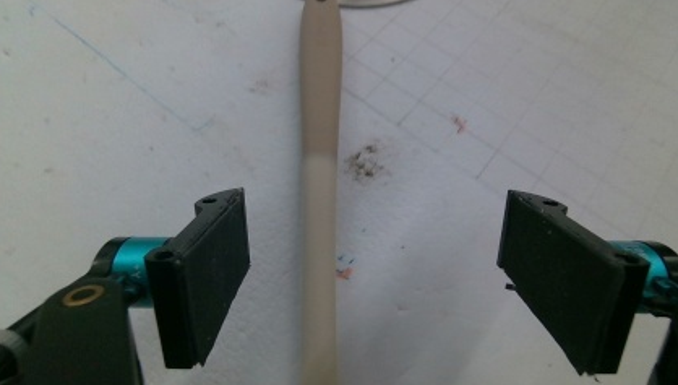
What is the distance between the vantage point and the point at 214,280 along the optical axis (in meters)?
0.078

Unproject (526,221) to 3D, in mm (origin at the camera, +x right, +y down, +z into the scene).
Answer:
(49, 8, 91)

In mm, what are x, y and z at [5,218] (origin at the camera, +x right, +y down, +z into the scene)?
(-153, 12, 161)

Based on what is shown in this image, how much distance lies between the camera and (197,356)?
7.0cm

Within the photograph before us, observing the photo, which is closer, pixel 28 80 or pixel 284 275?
pixel 284 275

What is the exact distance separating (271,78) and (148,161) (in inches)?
3.04

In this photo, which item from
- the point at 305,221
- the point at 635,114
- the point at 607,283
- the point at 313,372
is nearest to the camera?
the point at 607,283

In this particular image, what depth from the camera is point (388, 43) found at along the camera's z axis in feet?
0.677

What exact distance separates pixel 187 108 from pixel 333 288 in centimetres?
12.1

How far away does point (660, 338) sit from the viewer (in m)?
0.142

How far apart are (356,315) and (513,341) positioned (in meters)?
0.065

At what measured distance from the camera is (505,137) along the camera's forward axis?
18.1 centimetres

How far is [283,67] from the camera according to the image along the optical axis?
0.651 feet

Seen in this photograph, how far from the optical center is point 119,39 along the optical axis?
0.205 m

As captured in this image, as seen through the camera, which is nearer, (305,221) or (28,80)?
(305,221)

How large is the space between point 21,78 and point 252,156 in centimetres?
14.0

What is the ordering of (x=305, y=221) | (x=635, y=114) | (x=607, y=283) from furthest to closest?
(x=635, y=114)
(x=305, y=221)
(x=607, y=283)

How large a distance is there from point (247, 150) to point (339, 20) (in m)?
0.095

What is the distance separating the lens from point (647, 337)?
0.142 m

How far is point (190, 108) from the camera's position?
0.186 meters

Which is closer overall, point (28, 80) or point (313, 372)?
point (313, 372)

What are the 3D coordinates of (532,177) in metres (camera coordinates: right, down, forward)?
(0.095, -0.007, 0.172)
